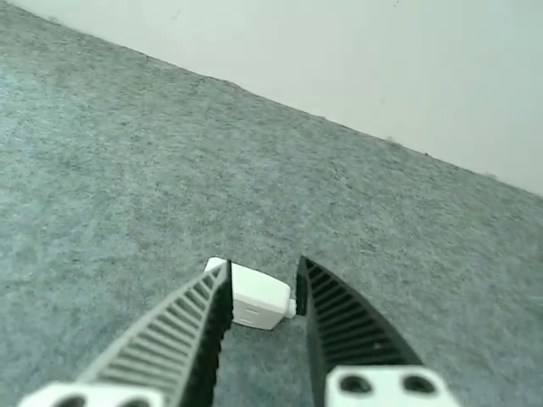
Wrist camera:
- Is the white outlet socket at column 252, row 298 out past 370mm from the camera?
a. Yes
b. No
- b
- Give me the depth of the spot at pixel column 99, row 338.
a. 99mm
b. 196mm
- b
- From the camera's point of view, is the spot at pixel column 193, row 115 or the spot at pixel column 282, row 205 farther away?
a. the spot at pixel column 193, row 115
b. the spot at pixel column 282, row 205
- a
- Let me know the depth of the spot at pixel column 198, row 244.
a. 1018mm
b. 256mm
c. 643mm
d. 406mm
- b
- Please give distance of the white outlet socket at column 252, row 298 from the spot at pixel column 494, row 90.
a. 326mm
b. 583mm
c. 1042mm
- a
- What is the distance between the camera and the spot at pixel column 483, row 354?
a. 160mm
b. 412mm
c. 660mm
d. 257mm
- d
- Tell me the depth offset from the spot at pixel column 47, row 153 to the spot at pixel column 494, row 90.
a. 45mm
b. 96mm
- b
